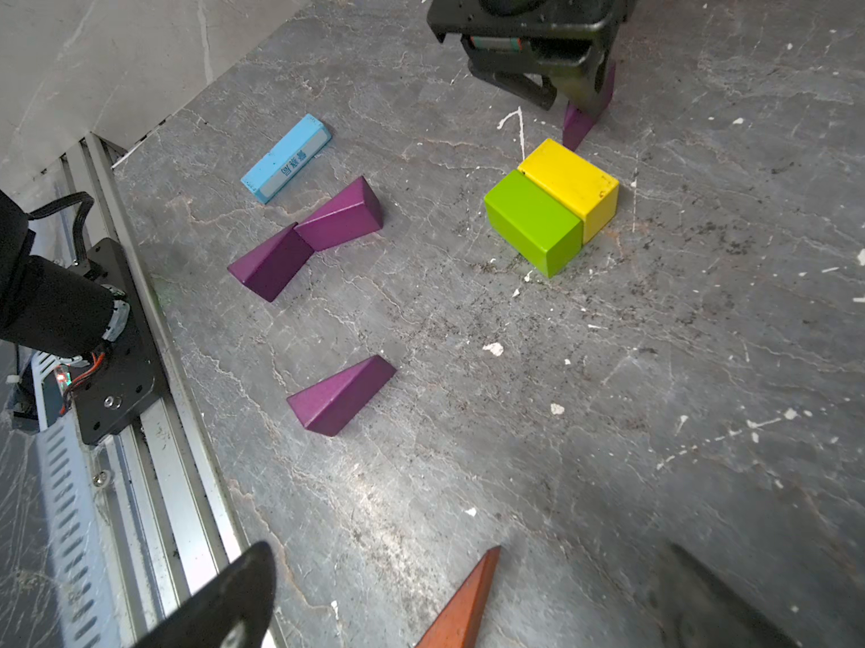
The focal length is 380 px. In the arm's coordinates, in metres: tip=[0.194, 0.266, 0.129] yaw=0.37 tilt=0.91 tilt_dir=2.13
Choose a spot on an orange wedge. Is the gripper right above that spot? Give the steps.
Orange wedge: pixel (454, 626)
Where the gripper would land: (526, 544)
Gap right in the picture ≈ -0.030 m
Gap up in the picture ≈ -0.030 m
Picture right, in the arm's axes = (cos(yaw), sin(yaw)) = (cos(0.37), sin(0.37)) = (0.932, 0.362)
Picture up, in the arm's axes = (-sin(yaw), cos(yaw)) = (-0.362, 0.932)
Move = gap right × picture right + gap up × picture up = -0.030 × (0.932, 0.362) + (-0.030) × (-0.362, 0.932) = (-0.017, -0.039) m
New position = tip + move = (0.194, 0.266) + (-0.017, -0.039) = (0.177, 0.227) m
Distance to move = √((-0.017)² + (-0.039)²) = 0.043 m
Lined up (within 0.02 m)? 0.043 ≥ 0.02, so no
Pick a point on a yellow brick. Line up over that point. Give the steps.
Yellow brick: pixel (566, 177)
Where the gripper would land: (526, 544)
Gap right in the picture ≈ 0.039 m
Gap up in the picture ≈ 0.192 m
Picture right, in the arm's axes = (cos(yaw), sin(yaw)) = (cos(0.37), sin(0.37)) = (0.932, 0.362)
Picture up, in the arm's axes = (-sin(yaw), cos(yaw)) = (-0.362, 0.932)
Move = gap right × picture right + gap up × picture up = 0.039 × (0.932, 0.362) + 0.192 × (-0.362, 0.932) = (-0.033, 0.193) m
New position = tip + move = (0.194, 0.266) + (-0.033, 0.193) = (0.161, 0.459) m
Distance to move = √((-0.033)² + 0.193²) = 0.196 m
Already lined up (within 0.02 m)? 0.196 ≥ 0.02, so no
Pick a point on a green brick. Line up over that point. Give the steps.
Green brick: pixel (531, 219)
Where the gripper would land: (526, 544)
Gap right in the picture ≈ 0.015 m
Gap up in the picture ≈ 0.167 m
Picture right, in the arm's axes = (cos(yaw), sin(yaw)) = (cos(0.37), sin(0.37)) = (0.932, 0.362)
Picture up, in the arm's axes = (-sin(yaw), cos(yaw)) = (-0.362, 0.932)
Move = gap right × picture right + gap up × picture up = 0.015 × (0.932, 0.362) + 0.167 × (-0.362, 0.932) = (-0.046, 0.161) m
New position = tip + move = (0.194, 0.266) + (-0.046, 0.161) = (0.148, 0.427) m
Distance to move = √((-0.046)² + 0.161²) = 0.167 m
Already lined up (within 0.02 m)? 0.167 ≥ 0.02, so no
